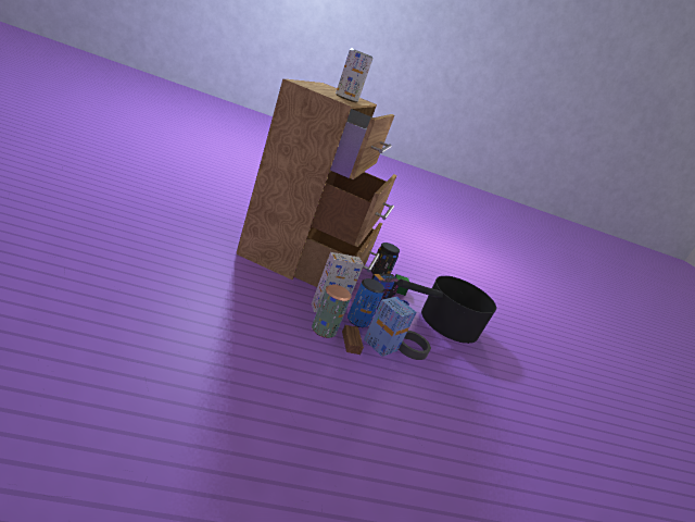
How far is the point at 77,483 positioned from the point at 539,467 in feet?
2.853

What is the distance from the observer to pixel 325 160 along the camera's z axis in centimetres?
113.2

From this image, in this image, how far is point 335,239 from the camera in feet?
5.053

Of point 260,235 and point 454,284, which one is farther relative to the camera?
point 454,284

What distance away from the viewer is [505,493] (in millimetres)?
847

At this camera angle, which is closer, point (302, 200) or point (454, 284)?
point (302, 200)

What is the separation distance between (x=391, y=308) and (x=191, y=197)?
881 millimetres

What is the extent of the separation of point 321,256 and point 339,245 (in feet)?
1.013

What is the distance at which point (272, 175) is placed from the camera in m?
1.184

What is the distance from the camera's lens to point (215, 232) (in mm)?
1375

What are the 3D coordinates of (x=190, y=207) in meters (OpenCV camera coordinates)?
(-0.529, -0.181, 1.470)

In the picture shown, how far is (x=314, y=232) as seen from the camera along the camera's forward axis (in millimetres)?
1429

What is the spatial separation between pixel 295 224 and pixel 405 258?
2.131 ft

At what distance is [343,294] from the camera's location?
1056 millimetres

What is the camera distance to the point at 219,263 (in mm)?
1220

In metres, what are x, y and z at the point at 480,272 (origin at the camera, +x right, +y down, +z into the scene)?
(0.578, 0.050, 1.896)

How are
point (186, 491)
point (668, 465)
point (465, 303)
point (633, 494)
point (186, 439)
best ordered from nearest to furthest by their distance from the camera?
point (186, 491) → point (186, 439) → point (633, 494) → point (668, 465) → point (465, 303)
